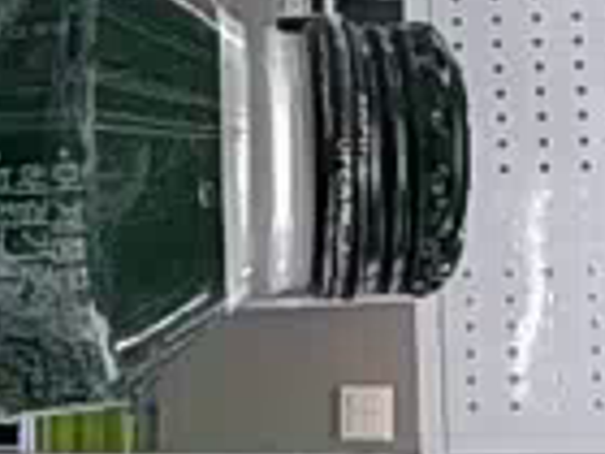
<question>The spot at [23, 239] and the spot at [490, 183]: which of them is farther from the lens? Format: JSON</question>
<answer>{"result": "spot at [490, 183]"}</answer>
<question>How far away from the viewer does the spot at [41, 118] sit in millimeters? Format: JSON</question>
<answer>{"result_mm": 92}</answer>
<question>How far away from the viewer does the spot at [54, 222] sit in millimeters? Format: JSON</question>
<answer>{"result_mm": 93}</answer>
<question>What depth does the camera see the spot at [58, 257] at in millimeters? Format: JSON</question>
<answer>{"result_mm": 94}</answer>
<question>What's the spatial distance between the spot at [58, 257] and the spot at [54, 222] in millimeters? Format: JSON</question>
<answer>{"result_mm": 4}</answer>
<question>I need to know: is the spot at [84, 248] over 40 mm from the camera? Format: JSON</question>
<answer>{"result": true}</answer>
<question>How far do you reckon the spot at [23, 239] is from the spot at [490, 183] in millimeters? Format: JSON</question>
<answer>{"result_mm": 494}</answer>
